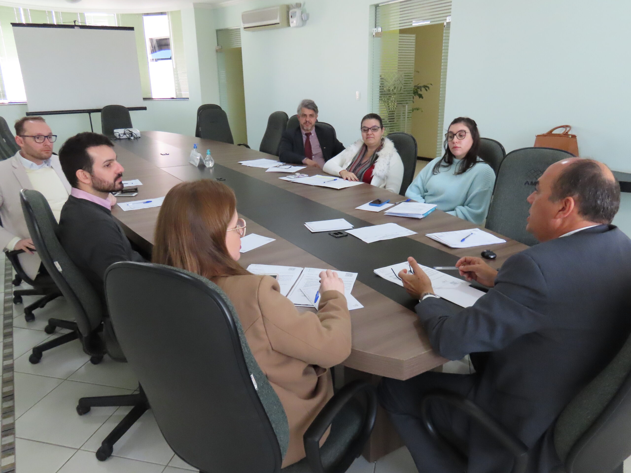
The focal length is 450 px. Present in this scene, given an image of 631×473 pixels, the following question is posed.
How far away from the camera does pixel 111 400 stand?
1957 mm

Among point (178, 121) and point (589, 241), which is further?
point (178, 121)

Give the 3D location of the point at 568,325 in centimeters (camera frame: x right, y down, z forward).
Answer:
(59, 21, 105)

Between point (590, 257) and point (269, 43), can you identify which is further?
point (269, 43)

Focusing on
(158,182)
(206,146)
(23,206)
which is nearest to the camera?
(23,206)

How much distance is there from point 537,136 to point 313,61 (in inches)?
148

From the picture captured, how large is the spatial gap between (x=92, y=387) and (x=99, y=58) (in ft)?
23.4

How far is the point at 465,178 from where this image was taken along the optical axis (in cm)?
270

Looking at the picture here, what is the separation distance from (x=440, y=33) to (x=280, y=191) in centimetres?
544

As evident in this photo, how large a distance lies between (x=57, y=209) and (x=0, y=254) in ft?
4.97

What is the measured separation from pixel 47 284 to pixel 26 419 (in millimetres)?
715

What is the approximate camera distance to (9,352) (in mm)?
2486

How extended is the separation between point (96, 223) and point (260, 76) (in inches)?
255

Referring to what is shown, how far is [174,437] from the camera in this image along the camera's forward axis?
1049 millimetres

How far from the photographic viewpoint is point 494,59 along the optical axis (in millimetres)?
4242

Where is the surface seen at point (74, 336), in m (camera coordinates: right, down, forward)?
(-1.33, 0.55, 2.47)

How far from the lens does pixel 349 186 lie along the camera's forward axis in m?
3.04

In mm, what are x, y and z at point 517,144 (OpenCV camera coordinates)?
(1895, -860, 4188)

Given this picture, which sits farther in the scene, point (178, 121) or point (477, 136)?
point (178, 121)

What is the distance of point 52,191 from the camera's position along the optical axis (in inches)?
116

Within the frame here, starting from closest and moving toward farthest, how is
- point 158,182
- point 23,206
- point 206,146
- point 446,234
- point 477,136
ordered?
1. point 23,206
2. point 446,234
3. point 477,136
4. point 158,182
5. point 206,146

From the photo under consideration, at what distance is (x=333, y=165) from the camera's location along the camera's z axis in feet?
11.4

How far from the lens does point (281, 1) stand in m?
6.77
